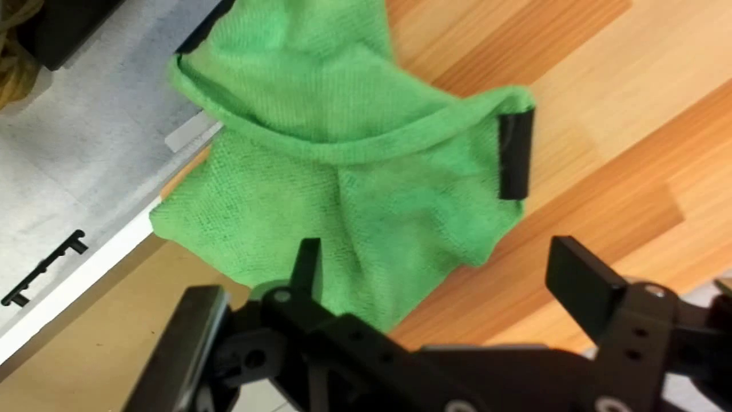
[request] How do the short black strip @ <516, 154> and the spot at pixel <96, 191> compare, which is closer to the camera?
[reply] The short black strip @ <516, 154>
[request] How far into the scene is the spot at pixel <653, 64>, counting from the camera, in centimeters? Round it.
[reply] 20 centimeters
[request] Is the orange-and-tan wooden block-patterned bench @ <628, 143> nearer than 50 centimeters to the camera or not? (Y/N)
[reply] Y
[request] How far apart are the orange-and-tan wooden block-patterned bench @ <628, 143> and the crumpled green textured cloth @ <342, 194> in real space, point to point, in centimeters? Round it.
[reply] 15 centimeters
